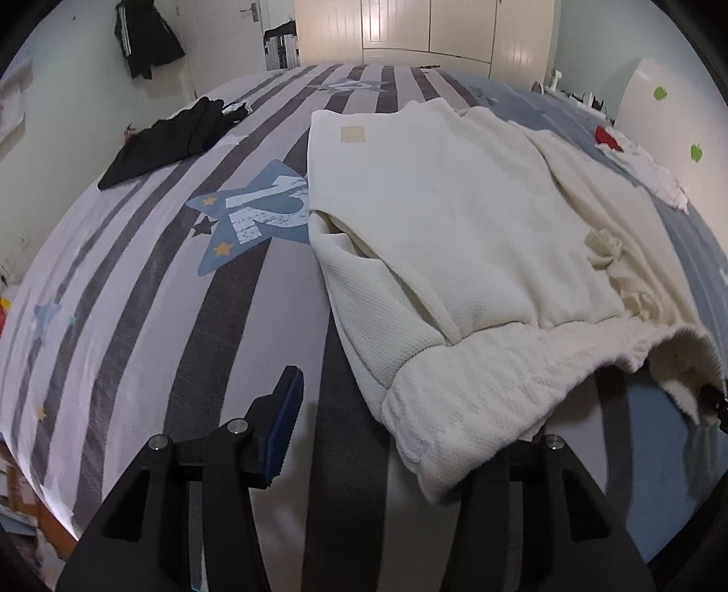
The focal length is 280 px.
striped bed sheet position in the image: <150, 283>
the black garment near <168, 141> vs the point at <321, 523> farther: black garment near <168, 141>
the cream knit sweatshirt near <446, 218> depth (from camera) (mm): 189
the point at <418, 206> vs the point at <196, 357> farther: point at <418, 206>
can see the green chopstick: No.
